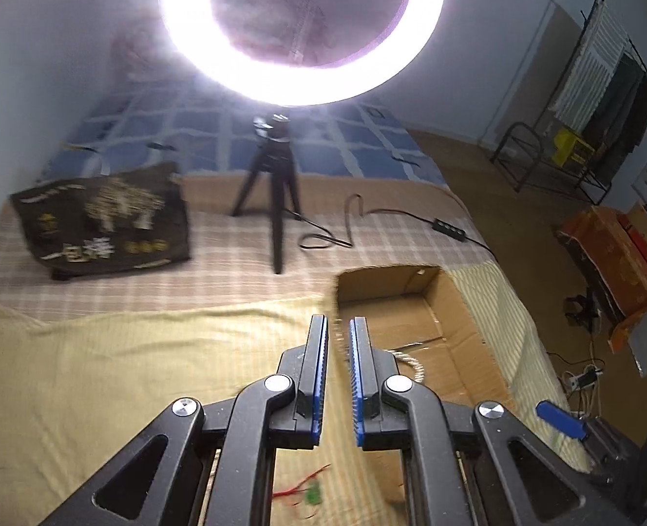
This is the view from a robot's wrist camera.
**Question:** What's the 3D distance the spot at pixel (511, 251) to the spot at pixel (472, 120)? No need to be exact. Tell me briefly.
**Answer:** Around 114 cm.

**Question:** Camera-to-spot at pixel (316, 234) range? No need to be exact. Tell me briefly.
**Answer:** Roughly 47 cm.

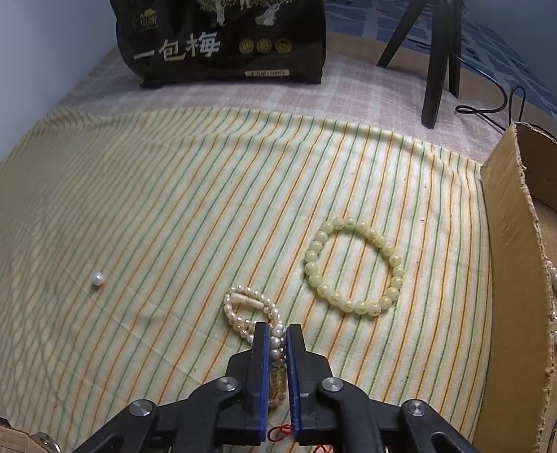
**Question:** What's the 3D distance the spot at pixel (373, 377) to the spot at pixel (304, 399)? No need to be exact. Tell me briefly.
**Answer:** Around 7 cm.

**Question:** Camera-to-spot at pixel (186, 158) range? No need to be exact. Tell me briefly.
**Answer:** Roughly 21 cm.

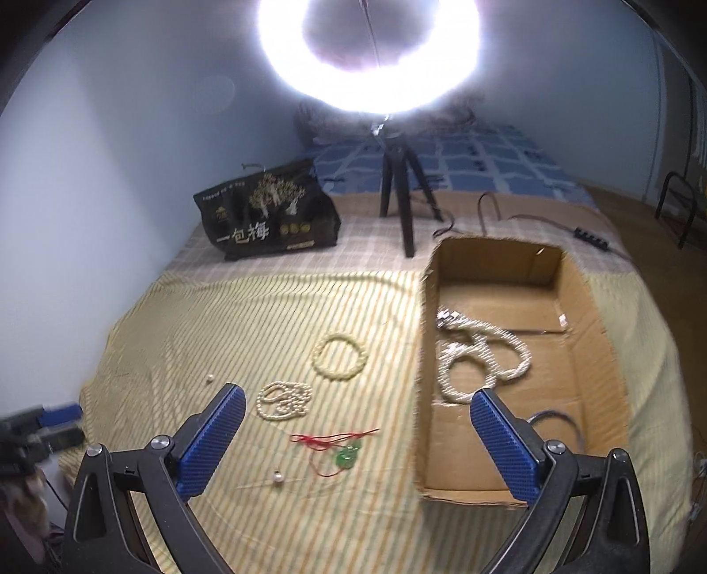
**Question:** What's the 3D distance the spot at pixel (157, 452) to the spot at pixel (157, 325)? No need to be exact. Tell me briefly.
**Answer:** Around 44 cm.

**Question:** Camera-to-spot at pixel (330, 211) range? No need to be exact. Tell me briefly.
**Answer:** Roughly 42 cm.

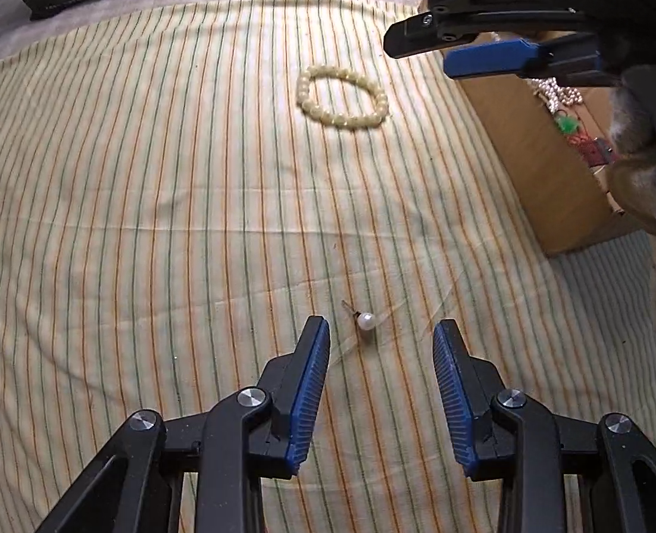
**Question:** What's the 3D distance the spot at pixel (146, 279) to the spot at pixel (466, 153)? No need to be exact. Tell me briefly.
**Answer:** Around 20 cm.

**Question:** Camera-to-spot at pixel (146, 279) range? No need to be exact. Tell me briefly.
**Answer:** Roughly 16 cm.

